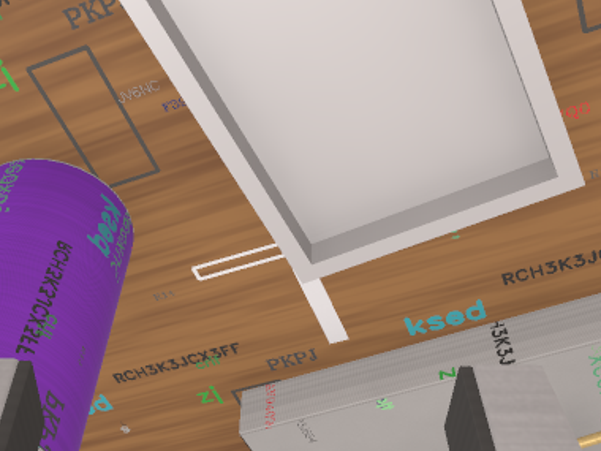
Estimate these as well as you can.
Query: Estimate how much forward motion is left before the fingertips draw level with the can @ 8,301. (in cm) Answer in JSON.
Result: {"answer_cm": 10.0}
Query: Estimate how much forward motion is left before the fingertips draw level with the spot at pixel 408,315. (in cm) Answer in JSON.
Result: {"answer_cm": 17.1}
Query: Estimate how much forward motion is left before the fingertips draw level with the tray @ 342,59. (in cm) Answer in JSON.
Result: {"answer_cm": 17.1}
